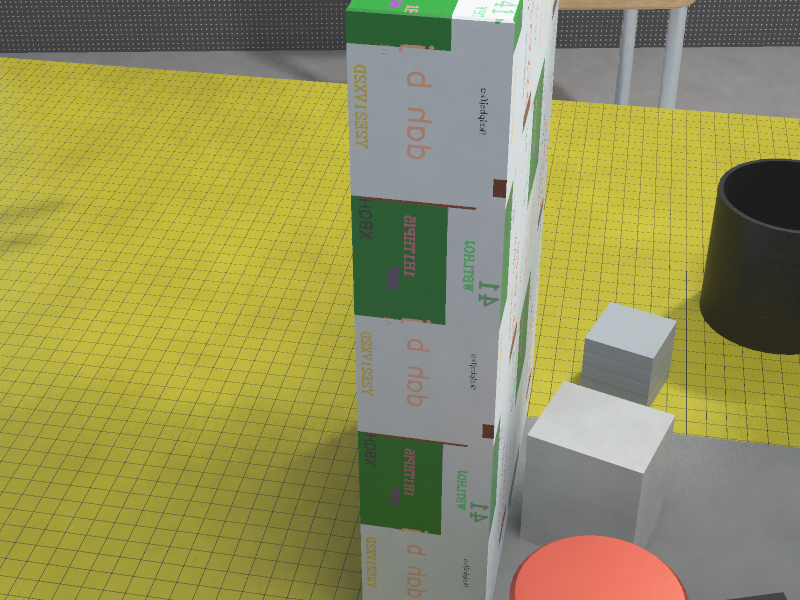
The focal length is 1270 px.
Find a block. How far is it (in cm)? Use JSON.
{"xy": [594, 468], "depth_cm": 59.9}
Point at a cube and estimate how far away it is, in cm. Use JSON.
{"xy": [628, 354], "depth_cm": 71.6}
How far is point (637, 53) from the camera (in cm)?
292.9
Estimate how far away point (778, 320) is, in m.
0.766
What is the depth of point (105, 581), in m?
0.630
